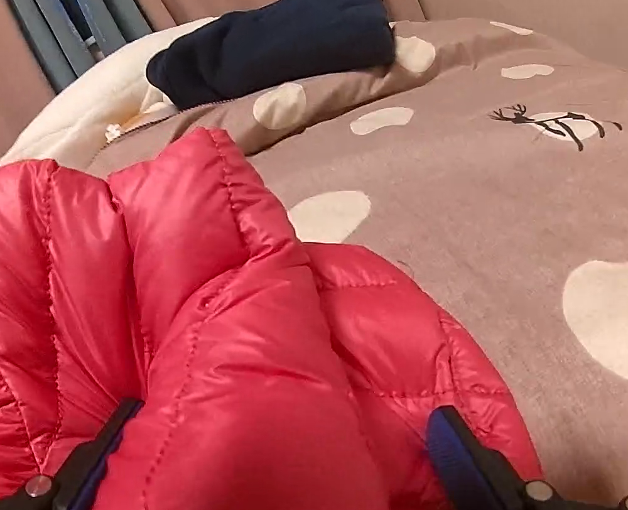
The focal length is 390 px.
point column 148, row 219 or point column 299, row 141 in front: Point column 148, row 219
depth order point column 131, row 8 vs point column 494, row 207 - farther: Point column 131, row 8
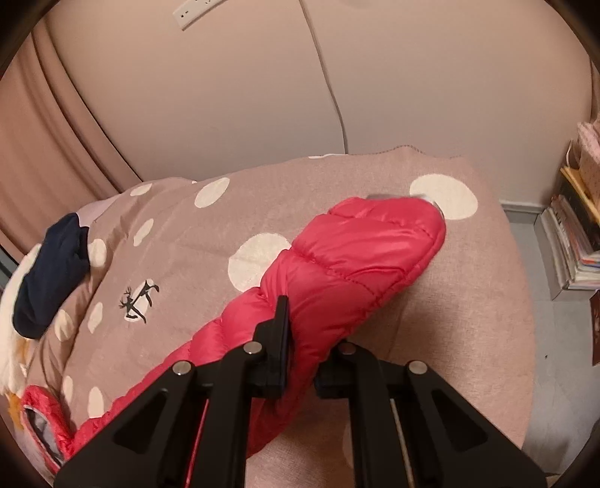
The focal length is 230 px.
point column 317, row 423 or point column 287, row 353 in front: Point column 287, row 353
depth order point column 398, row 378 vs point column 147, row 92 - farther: Point column 147, row 92
